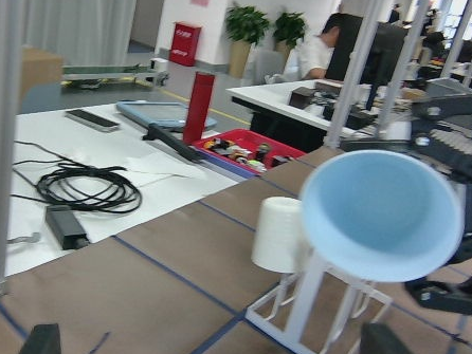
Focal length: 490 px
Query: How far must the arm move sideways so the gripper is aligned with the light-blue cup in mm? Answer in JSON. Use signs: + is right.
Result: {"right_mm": 132}
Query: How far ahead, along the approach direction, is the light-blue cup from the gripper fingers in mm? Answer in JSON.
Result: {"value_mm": 190}
